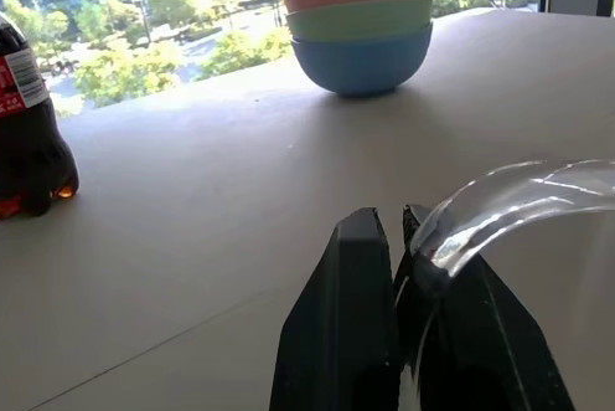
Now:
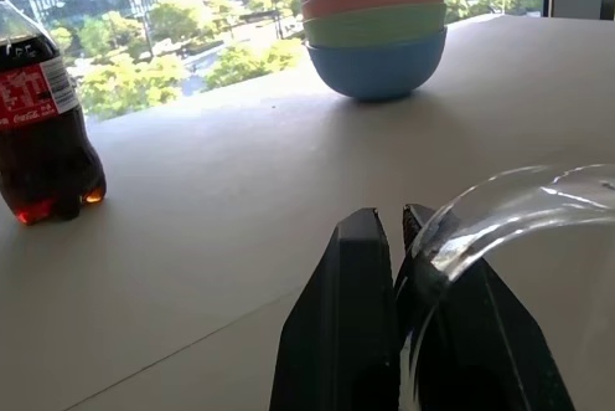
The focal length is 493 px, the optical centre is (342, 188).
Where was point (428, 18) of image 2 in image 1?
[413, 12]
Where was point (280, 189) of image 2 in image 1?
[252, 188]
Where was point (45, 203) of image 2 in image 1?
[13, 198]
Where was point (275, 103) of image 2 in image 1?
[260, 97]
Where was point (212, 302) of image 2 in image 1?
[167, 308]
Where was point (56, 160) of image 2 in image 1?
[24, 155]
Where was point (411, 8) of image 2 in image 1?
[395, 2]
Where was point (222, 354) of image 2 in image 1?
[169, 364]
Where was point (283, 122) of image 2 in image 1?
[265, 117]
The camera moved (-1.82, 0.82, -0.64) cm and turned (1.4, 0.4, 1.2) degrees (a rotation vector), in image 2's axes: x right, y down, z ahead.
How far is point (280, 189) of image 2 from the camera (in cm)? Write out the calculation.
Same point in image 1: (252, 188)
Lens distortion: small
Without the rotation = (252, 188) rotated by (-1.4, -0.4, -1.2) degrees = (249, 202)
Shift in x = 249 − 280 = -31 px
Pixels from centre = 249 − 342 = -93 px
Depth = (focal length × move right − pixels from centre × move ahead) / shift = (493 × (-1.82) − (-93) × (-0.64)) / (-31) = (-897.26 − 59.52) / (-31) = -956.78 / (-31) = 30.9 cm
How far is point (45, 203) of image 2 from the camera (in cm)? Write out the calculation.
Same point in image 1: (13, 198)
Lens distortion: small
Without the rotation = (13, 198) rotated by (-1.4, -0.4, -1.2) degrees = (8, 217)
Shift in x = 8 − 45 = -37 px
Pixels from centre = 8 − 342 = -334 px
Depth = (focal length × move right − pixels from centre × move ahead) / shift = (493 × (-1.82) − (-334) × (-0.64)) / (-37) = (-897.26 − 213.76) / (-37) = -1111.02 / (-37) = 30.0 cm
